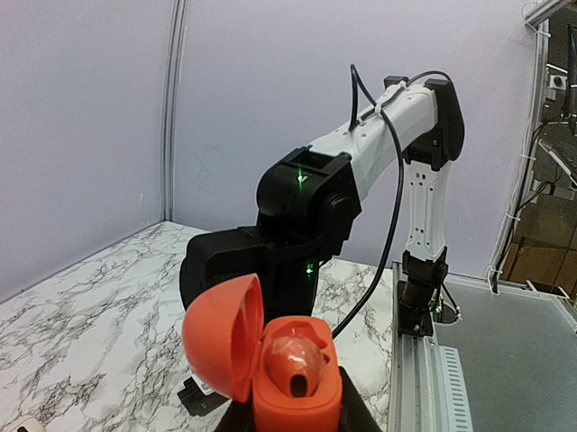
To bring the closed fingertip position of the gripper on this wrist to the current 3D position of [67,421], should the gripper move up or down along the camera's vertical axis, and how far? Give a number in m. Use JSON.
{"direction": "down", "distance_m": 0.194}

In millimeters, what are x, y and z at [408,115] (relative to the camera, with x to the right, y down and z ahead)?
(126, -117, 305)

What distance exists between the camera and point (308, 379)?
62 millimetres

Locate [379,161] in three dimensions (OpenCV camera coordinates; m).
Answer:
(0.083, -0.059, 0.287)

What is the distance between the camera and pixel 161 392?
1.096ft

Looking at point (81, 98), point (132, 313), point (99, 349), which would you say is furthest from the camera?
point (81, 98)

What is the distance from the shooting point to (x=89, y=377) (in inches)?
12.70

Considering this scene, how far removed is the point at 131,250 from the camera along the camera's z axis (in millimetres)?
701

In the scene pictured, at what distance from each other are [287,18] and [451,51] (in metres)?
0.434

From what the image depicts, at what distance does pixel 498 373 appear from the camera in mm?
402

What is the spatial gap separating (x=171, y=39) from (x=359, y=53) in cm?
57.1

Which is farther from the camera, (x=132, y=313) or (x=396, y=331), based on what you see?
(x=396, y=331)

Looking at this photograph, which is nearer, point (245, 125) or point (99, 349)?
point (99, 349)

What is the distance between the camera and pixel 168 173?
922 millimetres

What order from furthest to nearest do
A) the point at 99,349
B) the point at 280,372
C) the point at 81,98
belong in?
the point at 81,98 → the point at 99,349 → the point at 280,372

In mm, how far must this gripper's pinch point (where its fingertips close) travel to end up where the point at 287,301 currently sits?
171

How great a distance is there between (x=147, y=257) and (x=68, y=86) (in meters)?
0.452

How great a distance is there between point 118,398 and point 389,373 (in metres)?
0.389

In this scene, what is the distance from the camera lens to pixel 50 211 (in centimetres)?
53.4

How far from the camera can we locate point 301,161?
0.272 m

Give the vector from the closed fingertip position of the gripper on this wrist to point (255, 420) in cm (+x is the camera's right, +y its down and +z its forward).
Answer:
(-1.1, -0.3, -2.8)

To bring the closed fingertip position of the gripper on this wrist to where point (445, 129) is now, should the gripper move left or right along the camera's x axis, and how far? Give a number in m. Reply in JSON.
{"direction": "right", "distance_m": 0.193}

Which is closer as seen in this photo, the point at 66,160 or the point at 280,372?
the point at 280,372

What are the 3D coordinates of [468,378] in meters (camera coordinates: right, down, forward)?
(0.284, 0.256, 0.396)

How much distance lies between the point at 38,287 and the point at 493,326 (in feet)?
3.195

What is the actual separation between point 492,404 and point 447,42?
767mm

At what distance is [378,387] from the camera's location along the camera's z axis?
38.5cm
